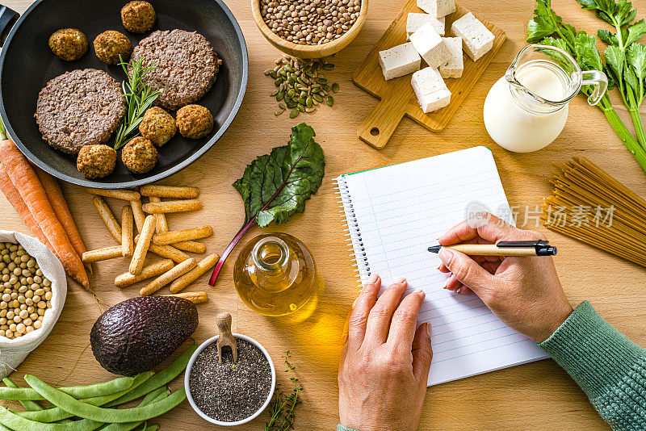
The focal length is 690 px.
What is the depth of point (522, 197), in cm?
78.0
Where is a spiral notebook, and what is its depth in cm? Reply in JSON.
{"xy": [406, 240], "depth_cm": 76.2}
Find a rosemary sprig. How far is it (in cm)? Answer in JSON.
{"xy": [134, 101], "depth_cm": 79.3}
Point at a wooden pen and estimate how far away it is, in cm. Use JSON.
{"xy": [501, 248], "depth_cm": 67.0}
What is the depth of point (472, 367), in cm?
72.8
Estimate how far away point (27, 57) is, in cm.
79.0
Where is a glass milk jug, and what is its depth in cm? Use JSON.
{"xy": [537, 98], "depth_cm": 69.3}
